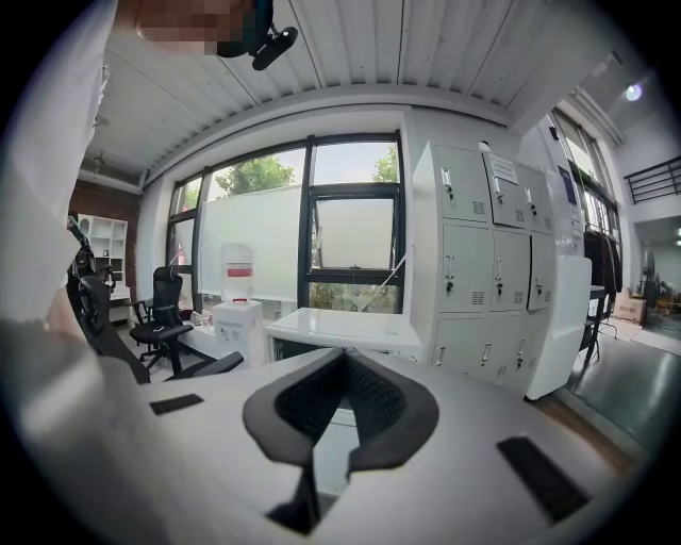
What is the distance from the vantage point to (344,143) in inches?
58.43

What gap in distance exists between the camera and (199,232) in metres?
1.73

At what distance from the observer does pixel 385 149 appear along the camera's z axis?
144.3cm

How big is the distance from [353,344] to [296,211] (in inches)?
59.87

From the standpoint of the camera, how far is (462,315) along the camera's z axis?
0.67 meters

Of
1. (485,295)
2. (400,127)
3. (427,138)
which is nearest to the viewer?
(485,295)

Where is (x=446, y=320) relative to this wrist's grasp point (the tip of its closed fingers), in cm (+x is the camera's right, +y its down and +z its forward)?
(48.7, 18.6, 57.4)

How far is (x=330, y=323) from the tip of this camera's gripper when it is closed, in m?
0.40

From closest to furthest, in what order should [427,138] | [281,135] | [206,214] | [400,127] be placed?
1. [427,138]
2. [400,127]
3. [281,135]
4. [206,214]

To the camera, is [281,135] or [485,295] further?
[281,135]

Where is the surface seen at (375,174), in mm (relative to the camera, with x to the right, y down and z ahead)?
(295, -980, 1471)

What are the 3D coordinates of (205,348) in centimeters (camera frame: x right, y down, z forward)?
(-160.3, 89.0, 139.5)

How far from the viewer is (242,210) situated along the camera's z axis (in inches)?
65.23

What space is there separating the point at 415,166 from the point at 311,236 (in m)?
1.09

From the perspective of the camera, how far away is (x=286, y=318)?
502 millimetres

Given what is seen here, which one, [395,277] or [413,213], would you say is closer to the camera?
[413,213]

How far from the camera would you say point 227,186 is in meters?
1.71

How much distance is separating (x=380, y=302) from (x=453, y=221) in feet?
3.52

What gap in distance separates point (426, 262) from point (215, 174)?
9.293 ft

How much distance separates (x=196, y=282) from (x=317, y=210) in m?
1.91

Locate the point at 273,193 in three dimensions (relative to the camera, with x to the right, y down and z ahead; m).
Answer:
(-0.795, -0.862, 1.596)

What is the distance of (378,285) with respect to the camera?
141.8cm

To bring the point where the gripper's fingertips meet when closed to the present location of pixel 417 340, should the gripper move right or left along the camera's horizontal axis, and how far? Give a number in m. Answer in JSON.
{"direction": "right", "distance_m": 0.188}

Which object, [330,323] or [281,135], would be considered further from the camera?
[281,135]

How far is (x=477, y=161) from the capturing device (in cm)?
62.5

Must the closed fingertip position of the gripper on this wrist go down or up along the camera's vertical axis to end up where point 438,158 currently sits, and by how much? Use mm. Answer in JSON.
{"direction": "up", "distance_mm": 633}

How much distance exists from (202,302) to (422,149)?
3.13 m
